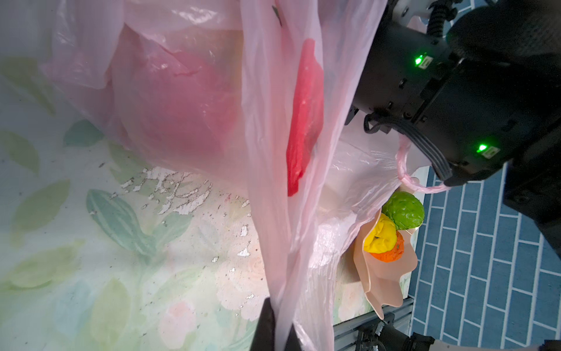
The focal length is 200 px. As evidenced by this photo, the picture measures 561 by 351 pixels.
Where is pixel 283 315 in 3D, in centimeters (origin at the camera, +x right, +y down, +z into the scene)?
(0.4, 4.3, 7.4)

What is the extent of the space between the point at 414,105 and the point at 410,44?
0.031 metres

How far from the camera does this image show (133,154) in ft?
0.515

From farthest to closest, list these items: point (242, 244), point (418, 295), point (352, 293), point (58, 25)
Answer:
point (418, 295)
point (352, 293)
point (242, 244)
point (58, 25)

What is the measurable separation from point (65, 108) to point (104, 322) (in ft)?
0.495

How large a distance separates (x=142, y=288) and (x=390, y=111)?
0.228 meters

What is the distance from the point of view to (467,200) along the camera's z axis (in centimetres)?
66.7

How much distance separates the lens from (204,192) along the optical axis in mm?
195

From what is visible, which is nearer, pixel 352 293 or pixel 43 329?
pixel 43 329

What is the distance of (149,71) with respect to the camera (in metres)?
0.150

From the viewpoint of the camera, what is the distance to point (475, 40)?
0.088m

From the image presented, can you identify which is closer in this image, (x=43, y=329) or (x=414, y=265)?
(x=43, y=329)

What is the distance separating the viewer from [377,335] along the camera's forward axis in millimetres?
474

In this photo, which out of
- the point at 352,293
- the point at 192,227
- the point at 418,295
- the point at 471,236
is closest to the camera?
the point at 192,227

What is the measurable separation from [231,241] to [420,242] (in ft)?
2.694

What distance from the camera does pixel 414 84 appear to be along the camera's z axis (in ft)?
0.358

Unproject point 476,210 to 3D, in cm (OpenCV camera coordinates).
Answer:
(66.9, 5.5, 64.4)

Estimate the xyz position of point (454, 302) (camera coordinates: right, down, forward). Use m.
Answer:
(0.601, 0.339, 0.648)

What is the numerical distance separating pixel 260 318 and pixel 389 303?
0.434m

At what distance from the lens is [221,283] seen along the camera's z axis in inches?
8.53

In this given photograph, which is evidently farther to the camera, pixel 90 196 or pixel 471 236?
pixel 471 236

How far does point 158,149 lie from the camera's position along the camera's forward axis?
0.542 ft

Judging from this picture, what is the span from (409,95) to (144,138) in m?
0.188
